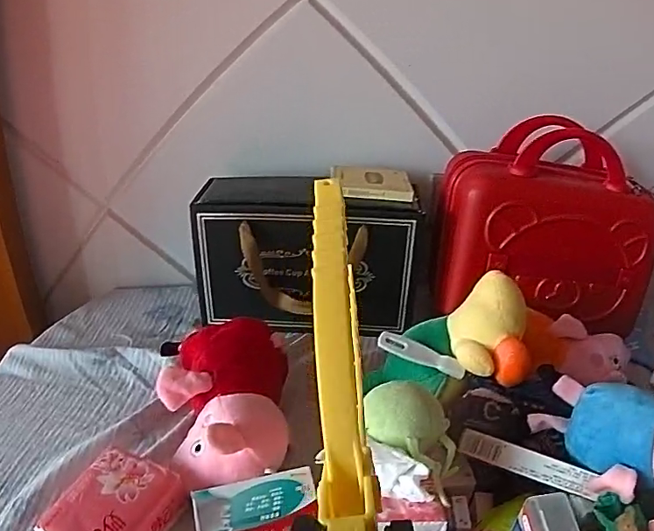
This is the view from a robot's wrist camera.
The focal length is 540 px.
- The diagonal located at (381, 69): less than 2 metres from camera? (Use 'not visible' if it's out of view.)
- yes
